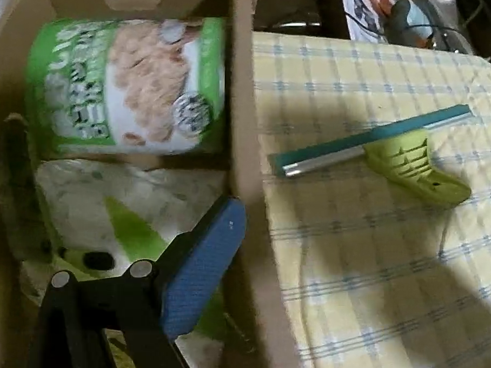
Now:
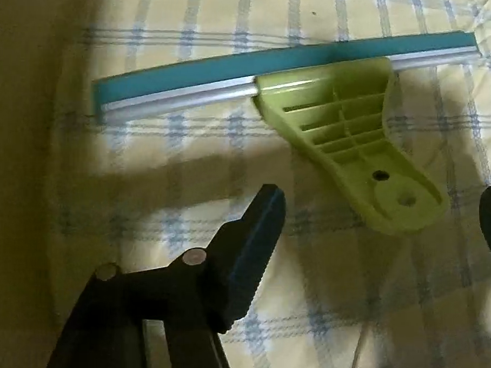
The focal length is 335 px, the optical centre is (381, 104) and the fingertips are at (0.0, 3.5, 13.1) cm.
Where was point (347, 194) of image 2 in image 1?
[423, 194]
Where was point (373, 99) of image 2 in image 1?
[422, 149]
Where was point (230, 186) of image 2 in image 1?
[361, 202]
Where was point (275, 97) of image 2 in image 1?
[375, 154]
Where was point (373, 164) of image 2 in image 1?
[430, 179]
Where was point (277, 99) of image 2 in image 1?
[376, 154]
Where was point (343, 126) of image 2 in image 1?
[410, 165]
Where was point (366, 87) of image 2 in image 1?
[417, 143]
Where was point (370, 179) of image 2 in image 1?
[431, 186]
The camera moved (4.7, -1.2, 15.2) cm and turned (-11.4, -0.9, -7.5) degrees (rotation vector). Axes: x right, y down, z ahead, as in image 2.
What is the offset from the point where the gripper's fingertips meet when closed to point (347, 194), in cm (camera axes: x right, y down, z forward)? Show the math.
Same point in image 1: (423, 194)
Lens distortion: small
Without the rotation = (423, 194) rotated by (11.4, 0.9, 7.5) degrees = (419, 130)
Shift in x = 419 - 347 = 72 px
Pixels from centre = 419 - 381 = 38 px
Depth = (focal length × move right - pixels from centre × move ahead) / shift = (335 × 4.7 - 38 × 15.2) / 72 = (1574.5 - 577.6) / 72 = 996.9 / 72 = 13.8 cm
Right of the camera = (x - centre x) × depth / focal length = (347 - 381) × 13.8 / 335 = -1.4 cm
Down from the camera = (y - centre y) × depth / focal length = (194 - 104) × 13.8 / 335 = 3.7 cm
Offset = (right, down, depth) - fingertips = (-1.4, 3.7, 13.8) - (0.0, 3.5, 13.1) = (-1.4, 0.2, 0.7) cm
Between the fingers? maybe
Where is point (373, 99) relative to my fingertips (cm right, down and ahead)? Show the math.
Same point in image 1: (422, 149)
Lens distortion: small
Without the rotation = (422, 149) rotated by (11.4, 0.9, 7.5) degrees = (425, 88)
Shift in x = 425 - 373 = 52 px
Pixels from centre = 425 - 381 = 44 px
Depth = (focal length × move right - pixels from centre × move ahead) / shift = (335 × 4.7 - 44 × 15.2) / 52 = (1574.5 - 668.8) / 52 = 905.7 / 52 = 17.4 cm
Right of the camera = (x - centre x) × depth / focal length = (373 - 381) × 17.4 / 335 = -0.4 cm
Down from the camera = (y - centre y) × depth / focal length = (99 - 104) × 17.4 / 335 = -0.3 cm
Offset = (right, down, depth) - fingertips = (-0.4, -0.3, 17.4) - (0.0, 3.5, 13.1) = (-0.4, -3.8, 4.3) cm
Between the fingers? no
